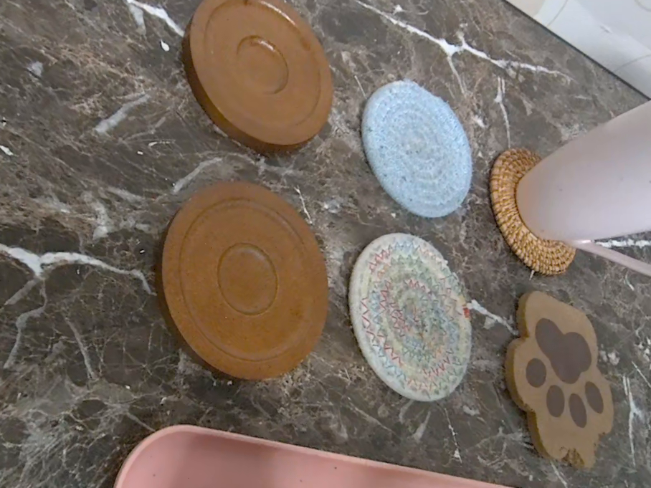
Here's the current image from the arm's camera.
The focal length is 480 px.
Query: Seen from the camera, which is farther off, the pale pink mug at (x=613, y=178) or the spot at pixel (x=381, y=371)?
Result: The pale pink mug at (x=613, y=178), it's more distant.
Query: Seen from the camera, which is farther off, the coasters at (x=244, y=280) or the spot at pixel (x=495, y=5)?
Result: The spot at pixel (x=495, y=5), it's more distant.
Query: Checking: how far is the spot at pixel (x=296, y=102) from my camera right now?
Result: Roughly 33.6 centimeters from the viewpoint.
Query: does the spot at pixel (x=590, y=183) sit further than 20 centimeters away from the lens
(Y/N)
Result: Y
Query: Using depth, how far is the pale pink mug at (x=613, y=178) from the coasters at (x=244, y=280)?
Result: Approximately 27.1 centimeters.
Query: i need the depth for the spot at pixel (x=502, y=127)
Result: 49.6 centimeters or so.
